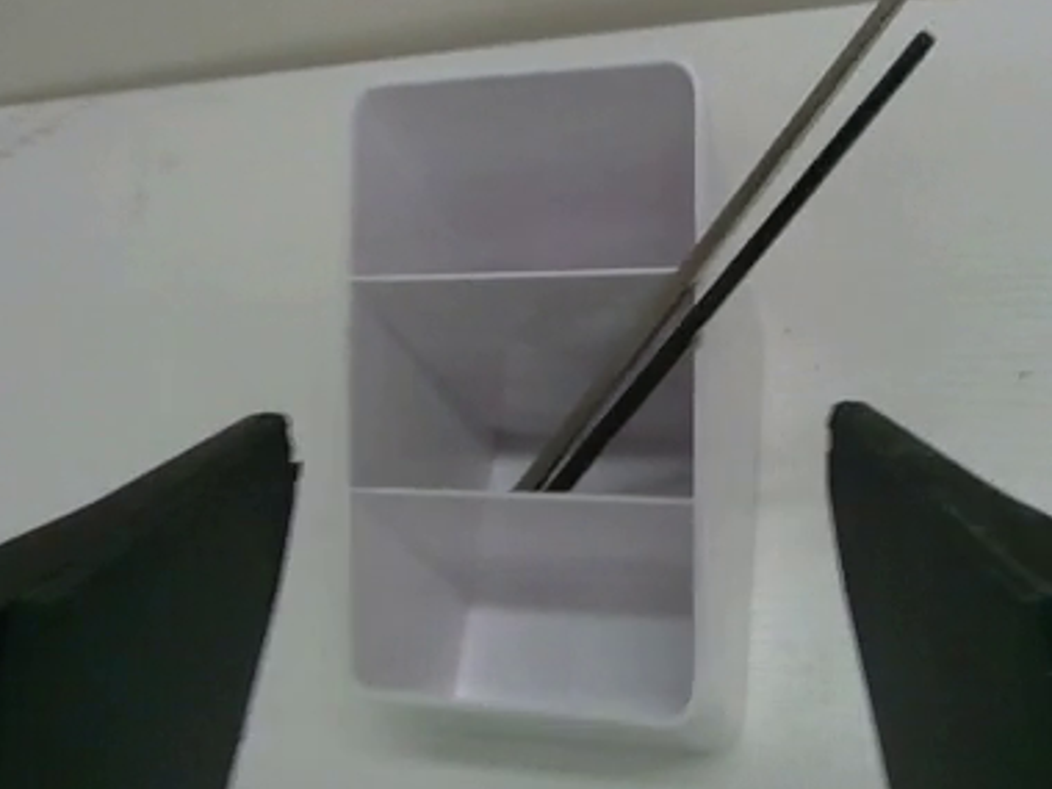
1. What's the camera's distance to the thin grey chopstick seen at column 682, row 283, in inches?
Approx. 10.3 in
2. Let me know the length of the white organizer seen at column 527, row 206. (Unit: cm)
Approx. 18.6 cm
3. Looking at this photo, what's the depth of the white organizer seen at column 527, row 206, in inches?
Approx. 12.6 in
